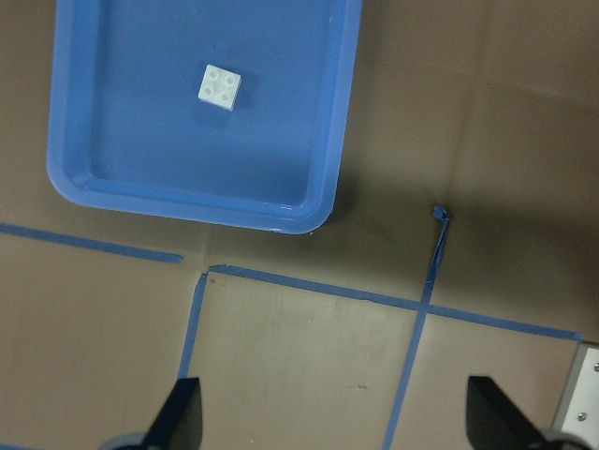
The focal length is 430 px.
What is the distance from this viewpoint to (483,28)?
0.438 metres

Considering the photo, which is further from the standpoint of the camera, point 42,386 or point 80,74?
point 42,386

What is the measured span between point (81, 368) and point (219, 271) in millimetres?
176

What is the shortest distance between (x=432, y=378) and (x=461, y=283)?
0.366 feet

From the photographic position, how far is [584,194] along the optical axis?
471mm

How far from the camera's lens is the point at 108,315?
17.56 inches

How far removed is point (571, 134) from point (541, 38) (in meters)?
0.104

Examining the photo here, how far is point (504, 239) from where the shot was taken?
0.470m

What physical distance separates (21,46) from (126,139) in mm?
126

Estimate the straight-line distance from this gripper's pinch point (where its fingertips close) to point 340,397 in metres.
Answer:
0.346

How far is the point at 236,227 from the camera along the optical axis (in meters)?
0.445

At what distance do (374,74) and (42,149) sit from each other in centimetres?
33.4

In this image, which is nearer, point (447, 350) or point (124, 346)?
point (124, 346)

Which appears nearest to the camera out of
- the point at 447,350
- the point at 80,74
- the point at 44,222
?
the point at 80,74

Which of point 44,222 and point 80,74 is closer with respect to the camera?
point 80,74

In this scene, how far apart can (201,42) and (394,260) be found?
0.292 meters

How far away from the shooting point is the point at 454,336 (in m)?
0.480

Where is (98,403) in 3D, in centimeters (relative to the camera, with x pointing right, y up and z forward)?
(-21.5, -18.7, 45.8)

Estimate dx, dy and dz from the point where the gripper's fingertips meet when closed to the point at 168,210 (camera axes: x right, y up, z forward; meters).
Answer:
(-0.136, 0.073, 0.245)

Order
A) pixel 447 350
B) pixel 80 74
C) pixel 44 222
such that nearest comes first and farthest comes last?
pixel 80 74 < pixel 44 222 < pixel 447 350

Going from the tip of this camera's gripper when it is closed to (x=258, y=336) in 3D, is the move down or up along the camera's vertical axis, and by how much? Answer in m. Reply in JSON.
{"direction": "down", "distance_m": 0.059}

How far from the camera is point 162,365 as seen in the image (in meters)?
0.458

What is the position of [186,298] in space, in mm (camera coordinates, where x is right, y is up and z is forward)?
(-119, -74, 450)

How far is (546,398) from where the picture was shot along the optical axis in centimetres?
49.9

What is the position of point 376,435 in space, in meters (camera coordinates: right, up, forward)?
(0.084, -0.235, 0.489)

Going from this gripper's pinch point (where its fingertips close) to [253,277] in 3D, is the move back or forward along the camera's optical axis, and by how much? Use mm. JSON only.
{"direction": "forward", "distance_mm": 293}

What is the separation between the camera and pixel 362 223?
45.5 centimetres
